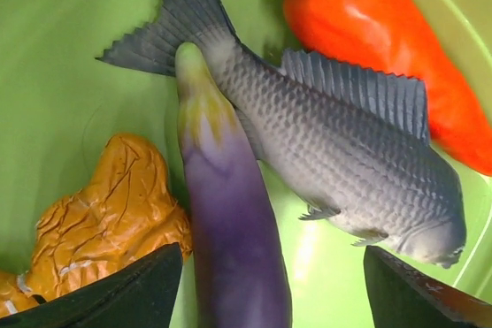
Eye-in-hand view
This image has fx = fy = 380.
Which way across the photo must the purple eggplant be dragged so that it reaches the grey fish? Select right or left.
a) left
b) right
b
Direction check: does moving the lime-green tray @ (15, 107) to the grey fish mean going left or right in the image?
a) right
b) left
a
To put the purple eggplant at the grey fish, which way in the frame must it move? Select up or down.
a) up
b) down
a
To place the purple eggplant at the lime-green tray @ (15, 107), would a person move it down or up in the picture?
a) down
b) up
b
